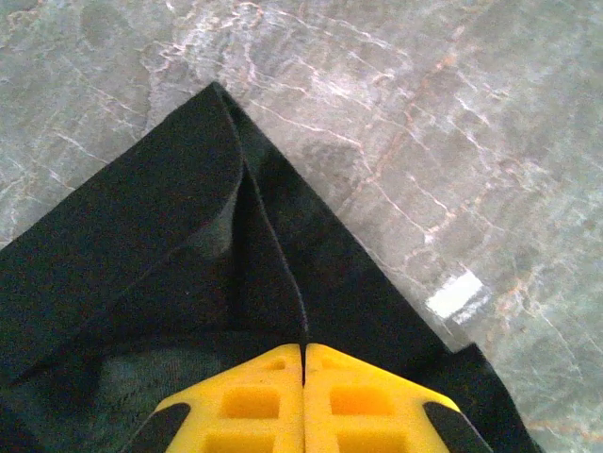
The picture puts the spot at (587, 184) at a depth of 13 cm.
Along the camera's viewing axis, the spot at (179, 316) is 13 cm out.
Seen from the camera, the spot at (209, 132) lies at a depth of 13 cm.
